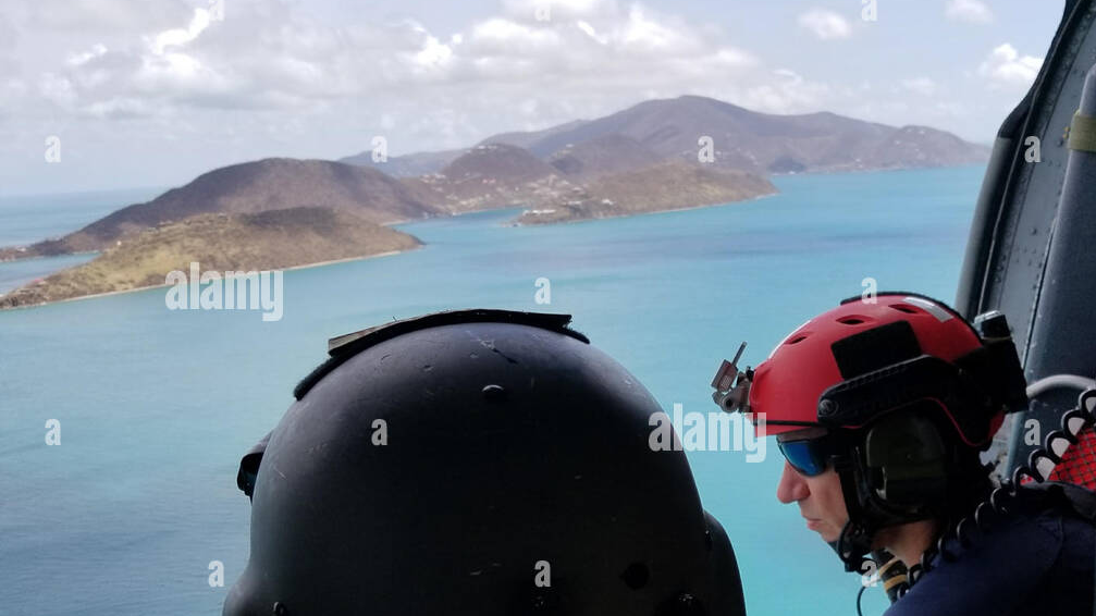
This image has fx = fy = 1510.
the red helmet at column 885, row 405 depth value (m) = 1.40
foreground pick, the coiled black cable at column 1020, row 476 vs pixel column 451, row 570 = pixel column 451, row 570
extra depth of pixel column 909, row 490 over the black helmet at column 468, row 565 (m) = 0.47
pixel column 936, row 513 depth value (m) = 1.41
